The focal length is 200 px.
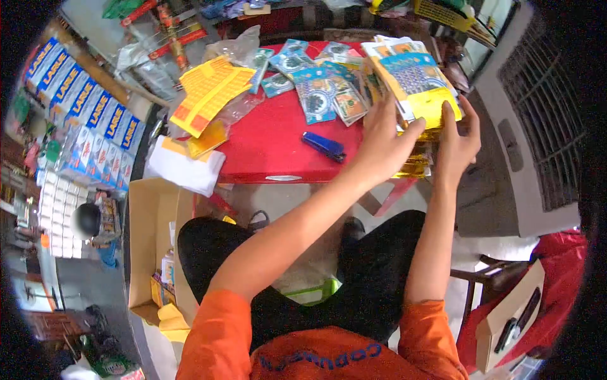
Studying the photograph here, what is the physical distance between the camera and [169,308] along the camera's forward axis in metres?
0.495

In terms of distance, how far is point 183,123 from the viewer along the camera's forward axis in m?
0.364

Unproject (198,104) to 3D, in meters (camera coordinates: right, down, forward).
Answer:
(-0.224, -0.198, 0.372)

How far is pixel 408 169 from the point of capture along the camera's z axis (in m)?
0.335

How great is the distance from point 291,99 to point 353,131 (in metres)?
0.156

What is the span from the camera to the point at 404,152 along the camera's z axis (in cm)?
21.6

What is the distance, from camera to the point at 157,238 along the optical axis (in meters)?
0.850

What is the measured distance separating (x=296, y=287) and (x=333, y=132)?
63.3 cm

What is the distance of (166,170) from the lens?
40.2 centimetres

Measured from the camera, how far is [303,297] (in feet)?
2.295

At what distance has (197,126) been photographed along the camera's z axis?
355 millimetres

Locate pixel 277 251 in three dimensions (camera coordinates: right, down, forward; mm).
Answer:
(-23, 71, 220)

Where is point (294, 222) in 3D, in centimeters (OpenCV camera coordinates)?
(-0.2, 3.7, 22.4)

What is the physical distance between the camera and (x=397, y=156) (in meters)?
0.217
